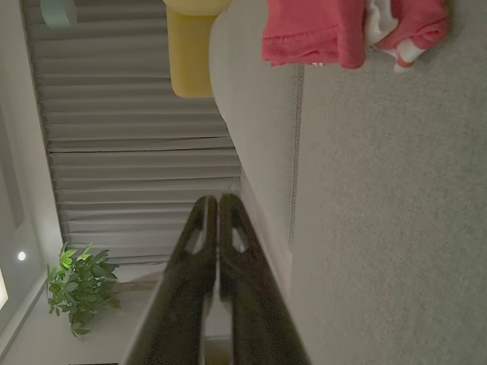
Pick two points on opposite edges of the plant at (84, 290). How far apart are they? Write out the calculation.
True size: about 56.7 cm
Edge pixels: (49, 294), (112, 287)
Apparent size = sqrt((112 - 49)^2 + (294 - 287)^2) = 63 px
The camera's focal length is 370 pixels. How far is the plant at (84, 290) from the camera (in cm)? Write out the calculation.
Depth = focal length * true size / apparent size = 370 * 56.7 / 63 = 333.0 cm
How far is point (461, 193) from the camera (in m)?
0.153
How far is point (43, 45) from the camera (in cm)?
350.0
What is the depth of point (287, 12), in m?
0.245
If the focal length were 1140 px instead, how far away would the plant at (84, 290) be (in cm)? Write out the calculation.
Depth = focal length * true size / apparent size = 1140 * 56.7 / 63 = 1026.0 cm
